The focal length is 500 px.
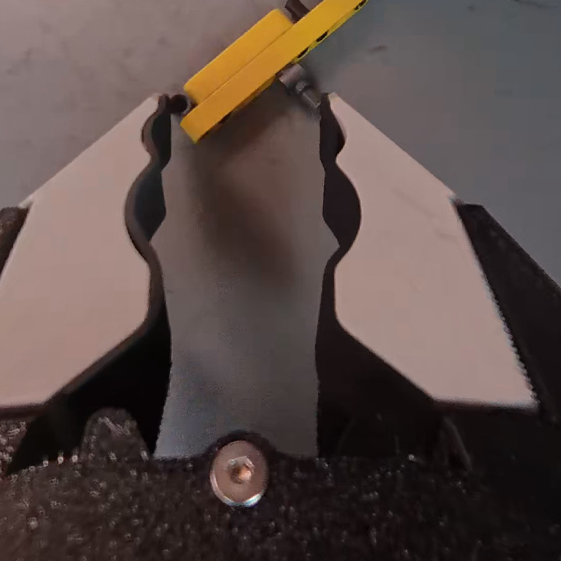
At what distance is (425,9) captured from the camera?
0.148 m

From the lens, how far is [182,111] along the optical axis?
15.1 cm

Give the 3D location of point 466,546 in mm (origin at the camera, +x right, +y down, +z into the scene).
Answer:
(17, 23, 56)

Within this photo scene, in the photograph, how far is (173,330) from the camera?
6.29 inches

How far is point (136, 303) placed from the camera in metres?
0.077

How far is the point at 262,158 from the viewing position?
0.154m

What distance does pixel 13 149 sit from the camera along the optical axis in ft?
0.500

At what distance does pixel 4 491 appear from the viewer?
56 mm

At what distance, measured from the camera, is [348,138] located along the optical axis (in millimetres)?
110

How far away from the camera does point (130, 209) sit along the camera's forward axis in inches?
3.59
